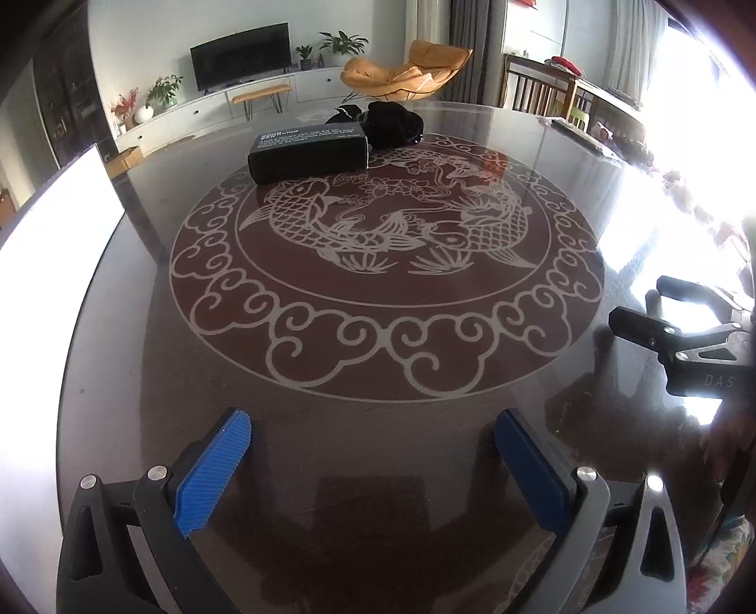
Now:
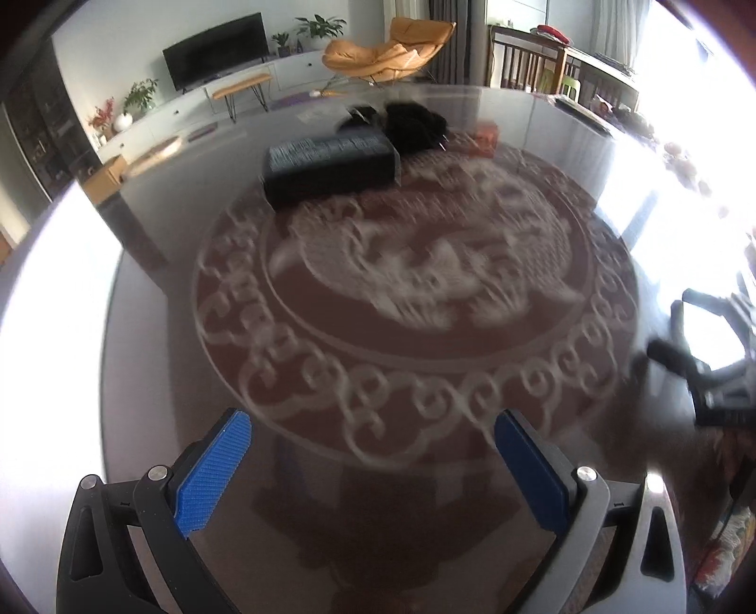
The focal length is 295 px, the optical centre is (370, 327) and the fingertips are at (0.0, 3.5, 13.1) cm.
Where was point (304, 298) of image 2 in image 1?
[261, 248]
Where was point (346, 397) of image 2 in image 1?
[275, 324]
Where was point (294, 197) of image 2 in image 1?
[276, 177]
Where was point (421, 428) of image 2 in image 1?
[341, 359]
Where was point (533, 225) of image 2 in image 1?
[493, 207]
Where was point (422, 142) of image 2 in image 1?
[398, 138]
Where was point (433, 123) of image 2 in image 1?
[409, 121]
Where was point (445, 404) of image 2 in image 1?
[368, 338]
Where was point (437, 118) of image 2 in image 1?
[414, 117]
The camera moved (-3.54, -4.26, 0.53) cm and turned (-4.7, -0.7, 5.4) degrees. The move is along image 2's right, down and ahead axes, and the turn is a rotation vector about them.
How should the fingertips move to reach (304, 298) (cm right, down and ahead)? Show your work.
Match in image 1: (261, 248)
Lens distortion: too large to triangulate
Depth ≈ 17.0 cm
Right of the camera = (x - centre x) * depth / focal length = (304 - 370) * 17.0 / 295 = -3.8 cm
Down from the camera = (y - centre y) * depth / focal length = (298 - 327) * 17.0 / 295 = -1.7 cm
Offset = (right, down, depth) - fingertips = (-3.8, -1.7, 17.0) - (0.0, 3.5, 13.1) = (-3.8, -5.2, 3.9) cm
If I closed now, would that point be between the fingertips? no
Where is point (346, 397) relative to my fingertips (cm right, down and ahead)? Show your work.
Match in image 1: (275, 324)
Lens distortion: small
Corrected for the turn = (275, 324) rotated by (4.7, 0.7, -5.4) degrees = (278, 309)
Parallax in y = 309 - 397 = -88 px
Pixels from centre = 309 - 327 = -18 px
Depth = (focal length * move down - pixels from centre * move ahead) / parallax = (295 * (-4.26) - (-18) * 0.53) / (-88) = (-1256.7 - (-9.54)) / (-88) = -1247.16 / (-88) = 14.2 cm
Right of the camera = (x - centre x) * depth / focal length = (346 - 370) * 14.2 / 295 = -1.2 cm
Down from the camera = (y - centre y) * depth / focal length = (397 - 327) * 14.2 / 295 = 3.4 cm
Offset = (right, down, depth) - fingertips = (-1.2, 3.4, 14.2) - (0.0, 3.5, 13.1) = (-1.2, -0.1, 1.1) cm
If I closed now, would that point be between the fingertips? maybe
